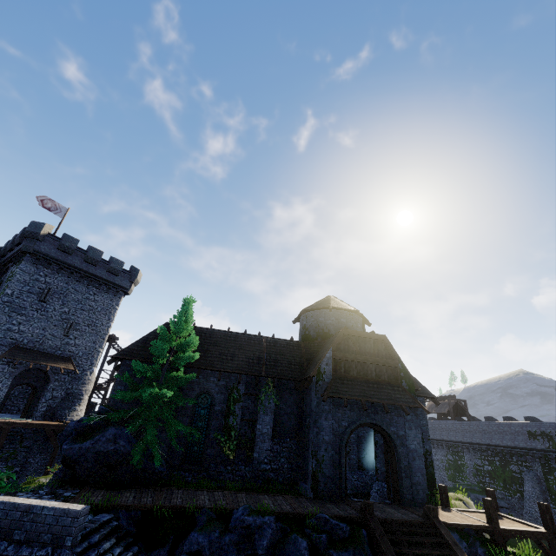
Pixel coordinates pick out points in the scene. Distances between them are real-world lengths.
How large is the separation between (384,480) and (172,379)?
47.6ft

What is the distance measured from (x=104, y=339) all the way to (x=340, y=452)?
90.7ft

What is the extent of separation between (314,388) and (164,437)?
9.11 metres

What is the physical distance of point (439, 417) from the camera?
44719 mm

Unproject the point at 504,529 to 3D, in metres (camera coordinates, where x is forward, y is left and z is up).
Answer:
(12.45, -10.13, -11.26)

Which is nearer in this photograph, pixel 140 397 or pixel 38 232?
pixel 140 397

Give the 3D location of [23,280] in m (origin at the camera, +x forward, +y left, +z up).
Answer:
(26.00, 23.77, -0.20)

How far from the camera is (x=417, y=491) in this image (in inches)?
582

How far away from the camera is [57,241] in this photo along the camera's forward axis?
93.0ft

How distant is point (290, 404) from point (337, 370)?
163 inches

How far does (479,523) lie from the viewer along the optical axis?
1266 centimetres

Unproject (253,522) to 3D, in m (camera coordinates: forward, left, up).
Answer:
(9.73, 0.87, -8.56)

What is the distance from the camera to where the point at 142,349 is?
712 inches

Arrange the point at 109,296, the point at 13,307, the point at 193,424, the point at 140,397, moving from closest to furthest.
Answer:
the point at 140,397 → the point at 193,424 → the point at 13,307 → the point at 109,296

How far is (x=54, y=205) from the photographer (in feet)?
99.0

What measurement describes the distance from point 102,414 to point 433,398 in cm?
2086

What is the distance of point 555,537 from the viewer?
12.7 meters

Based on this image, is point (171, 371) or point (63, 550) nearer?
point (63, 550)

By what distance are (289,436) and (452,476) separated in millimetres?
37808

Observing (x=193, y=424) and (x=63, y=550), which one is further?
(x=193, y=424)

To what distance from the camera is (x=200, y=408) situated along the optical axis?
17.6 m

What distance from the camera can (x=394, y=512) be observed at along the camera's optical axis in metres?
12.9

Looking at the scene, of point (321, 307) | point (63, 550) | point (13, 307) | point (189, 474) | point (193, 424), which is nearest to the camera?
point (63, 550)
